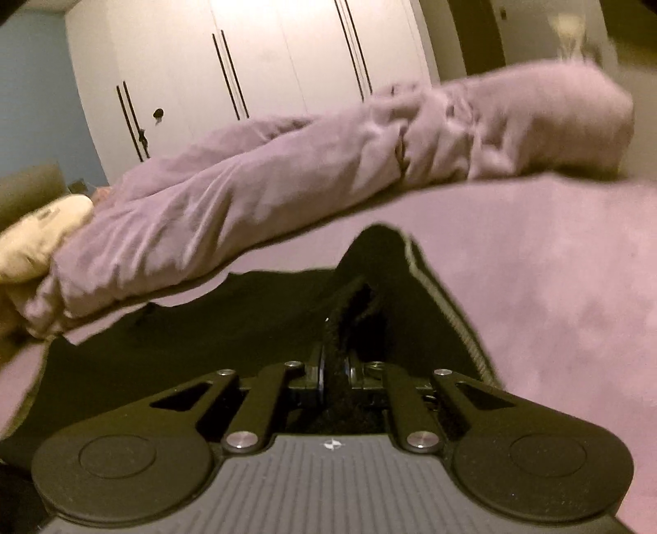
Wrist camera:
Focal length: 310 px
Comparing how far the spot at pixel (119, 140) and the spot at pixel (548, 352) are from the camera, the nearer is the spot at pixel (548, 352).
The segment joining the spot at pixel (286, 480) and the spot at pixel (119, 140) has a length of 98.0 inches.
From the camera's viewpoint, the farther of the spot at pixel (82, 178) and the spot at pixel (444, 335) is the spot at pixel (82, 178).
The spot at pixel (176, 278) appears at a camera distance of 16.6 inches.
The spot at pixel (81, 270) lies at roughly 15.6 inches from the camera.
